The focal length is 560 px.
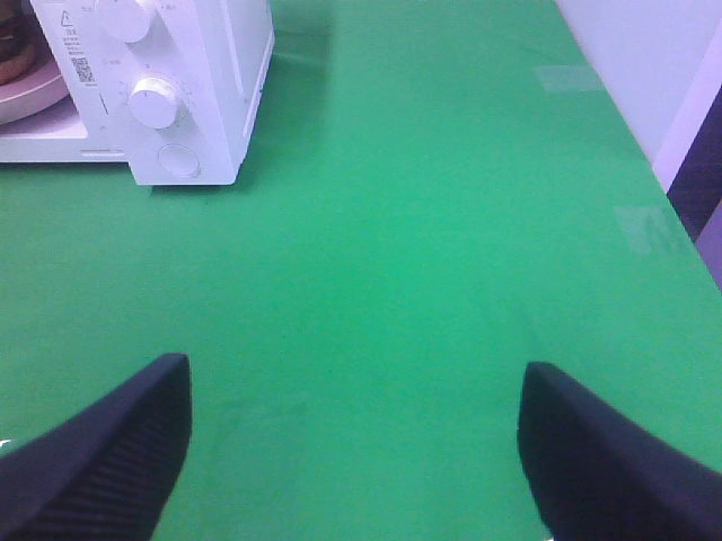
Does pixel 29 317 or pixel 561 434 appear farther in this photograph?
pixel 29 317

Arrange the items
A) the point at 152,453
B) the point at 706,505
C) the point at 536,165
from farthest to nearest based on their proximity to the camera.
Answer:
the point at 536,165 → the point at 152,453 → the point at 706,505

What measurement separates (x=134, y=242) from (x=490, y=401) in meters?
0.325

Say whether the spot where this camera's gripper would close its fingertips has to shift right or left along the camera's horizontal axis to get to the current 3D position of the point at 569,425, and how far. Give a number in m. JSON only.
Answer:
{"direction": "right", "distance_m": 0.036}

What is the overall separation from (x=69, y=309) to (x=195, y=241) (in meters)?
0.111

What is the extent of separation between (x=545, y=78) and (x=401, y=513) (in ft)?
1.694

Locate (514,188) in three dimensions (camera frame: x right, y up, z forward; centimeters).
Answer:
(14.5, 5.8, 53.6)

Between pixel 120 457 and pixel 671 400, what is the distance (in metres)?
0.397

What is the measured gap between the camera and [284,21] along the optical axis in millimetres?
770

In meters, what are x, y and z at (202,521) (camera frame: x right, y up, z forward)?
(-0.096, -0.163, 0.343)

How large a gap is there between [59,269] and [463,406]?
347mm

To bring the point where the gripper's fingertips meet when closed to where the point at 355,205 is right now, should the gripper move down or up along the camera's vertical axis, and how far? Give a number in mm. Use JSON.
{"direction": "up", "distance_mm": 73}

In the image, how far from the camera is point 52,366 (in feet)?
1.364

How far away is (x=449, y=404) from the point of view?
1.274ft

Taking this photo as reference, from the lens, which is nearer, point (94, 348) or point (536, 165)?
point (94, 348)

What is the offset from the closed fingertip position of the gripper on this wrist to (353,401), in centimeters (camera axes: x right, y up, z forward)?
(-0.6, -7.4, 27.1)

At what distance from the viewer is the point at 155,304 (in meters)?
0.450

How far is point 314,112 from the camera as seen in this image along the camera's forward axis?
0.626 meters

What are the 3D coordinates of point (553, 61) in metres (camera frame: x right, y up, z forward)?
(0.232, 0.228, 0.687)

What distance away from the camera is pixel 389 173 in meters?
0.553

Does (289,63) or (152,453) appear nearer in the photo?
(152,453)

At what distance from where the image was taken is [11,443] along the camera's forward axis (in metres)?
0.378

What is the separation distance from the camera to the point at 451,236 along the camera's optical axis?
0.496 m

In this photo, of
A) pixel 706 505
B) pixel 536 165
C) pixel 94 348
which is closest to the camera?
pixel 706 505

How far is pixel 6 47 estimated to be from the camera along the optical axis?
0.529 metres

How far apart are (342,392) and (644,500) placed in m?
0.328

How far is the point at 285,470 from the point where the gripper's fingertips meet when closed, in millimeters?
268
